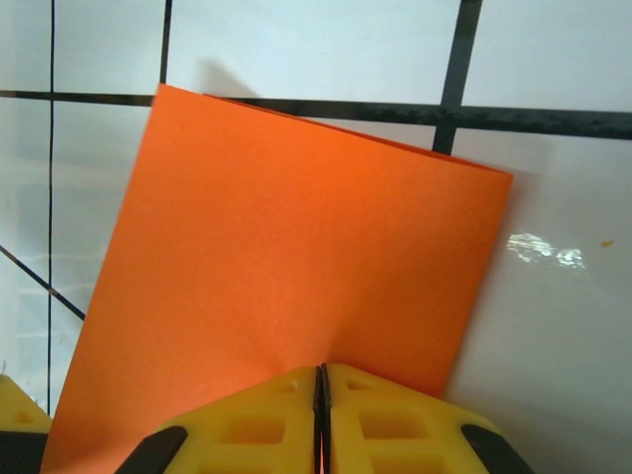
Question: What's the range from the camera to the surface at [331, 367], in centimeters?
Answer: 8.5 centimeters

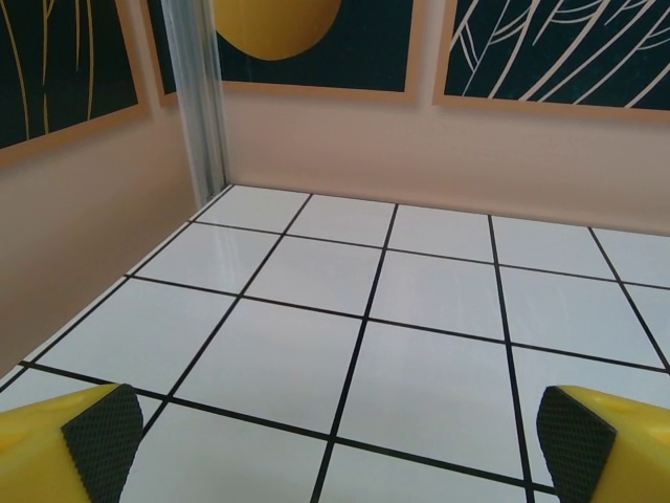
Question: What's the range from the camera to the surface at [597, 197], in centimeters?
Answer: 44.8 centimeters

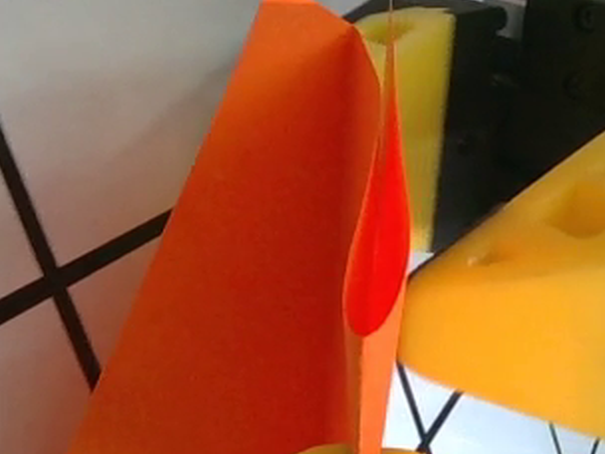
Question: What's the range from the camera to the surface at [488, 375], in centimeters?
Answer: 11.4 centimeters

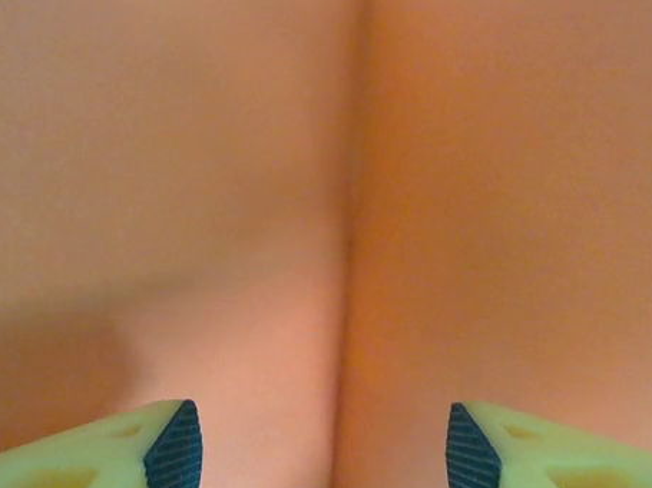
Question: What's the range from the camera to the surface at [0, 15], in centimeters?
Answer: 7.7 centimeters

